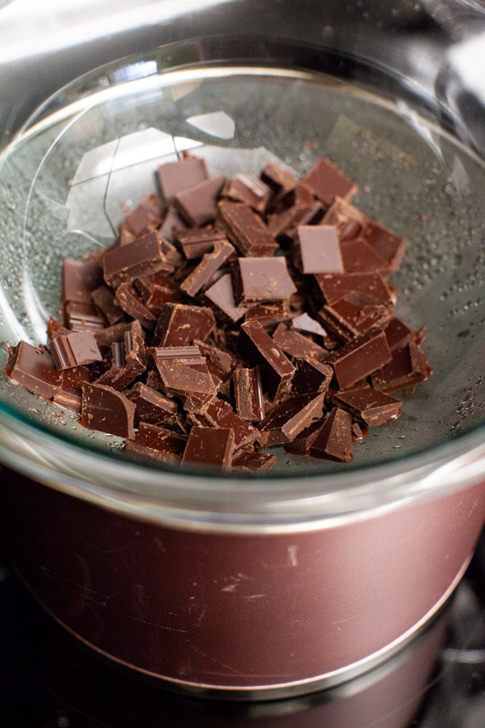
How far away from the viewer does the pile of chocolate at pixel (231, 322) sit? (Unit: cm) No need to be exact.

That's 33 cm.

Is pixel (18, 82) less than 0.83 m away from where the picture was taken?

yes

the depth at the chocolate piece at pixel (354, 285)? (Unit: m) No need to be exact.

Close to 0.35 m.

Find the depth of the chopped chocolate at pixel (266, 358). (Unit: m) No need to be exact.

The depth is 0.31 m.

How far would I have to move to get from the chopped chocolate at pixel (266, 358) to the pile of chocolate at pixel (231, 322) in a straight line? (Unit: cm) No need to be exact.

Close to 3 cm.

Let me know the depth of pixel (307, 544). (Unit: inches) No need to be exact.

Its depth is about 11 in.

